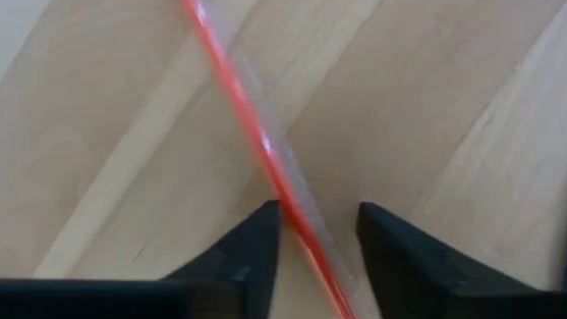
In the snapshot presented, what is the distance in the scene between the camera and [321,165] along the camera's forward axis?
100 millimetres

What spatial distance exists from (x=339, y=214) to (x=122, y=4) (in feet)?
0.30

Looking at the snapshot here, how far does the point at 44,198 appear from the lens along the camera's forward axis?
106 millimetres

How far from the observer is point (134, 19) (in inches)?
3.95

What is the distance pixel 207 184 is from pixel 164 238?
0.02 m

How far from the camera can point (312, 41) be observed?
0.10 m

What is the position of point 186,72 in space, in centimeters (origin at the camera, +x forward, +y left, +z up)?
(10.1, 3.0, 2.7)

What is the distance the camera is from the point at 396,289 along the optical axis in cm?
7.4

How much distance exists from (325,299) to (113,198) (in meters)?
0.07

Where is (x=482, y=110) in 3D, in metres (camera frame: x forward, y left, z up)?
(0.097, -0.058, 0.014)

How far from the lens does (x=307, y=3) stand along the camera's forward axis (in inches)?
3.84

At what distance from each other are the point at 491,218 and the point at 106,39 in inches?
5.11

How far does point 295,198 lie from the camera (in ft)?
0.32

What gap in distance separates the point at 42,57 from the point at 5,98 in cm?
1.9

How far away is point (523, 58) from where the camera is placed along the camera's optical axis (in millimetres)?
95

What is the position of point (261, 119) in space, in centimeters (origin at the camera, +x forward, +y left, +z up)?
(10.0, 0.7, 1.2)

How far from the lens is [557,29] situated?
95 millimetres
